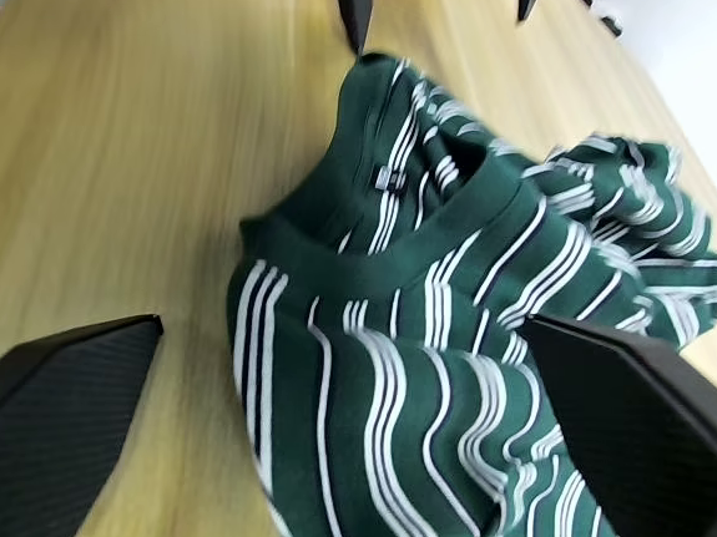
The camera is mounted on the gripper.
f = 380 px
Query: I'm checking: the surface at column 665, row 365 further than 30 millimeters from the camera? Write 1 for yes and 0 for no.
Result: 1
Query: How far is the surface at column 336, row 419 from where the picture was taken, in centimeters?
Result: Maybe 9.8 centimeters.
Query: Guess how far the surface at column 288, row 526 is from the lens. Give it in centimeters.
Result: It's roughly 9.1 centimeters from the lens.
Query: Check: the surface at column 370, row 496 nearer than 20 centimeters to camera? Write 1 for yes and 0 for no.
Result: 1
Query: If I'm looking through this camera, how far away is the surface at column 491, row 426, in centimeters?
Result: 12.0 centimeters, roughly.
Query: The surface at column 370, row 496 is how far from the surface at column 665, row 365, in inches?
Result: They're about 2.8 inches apart.
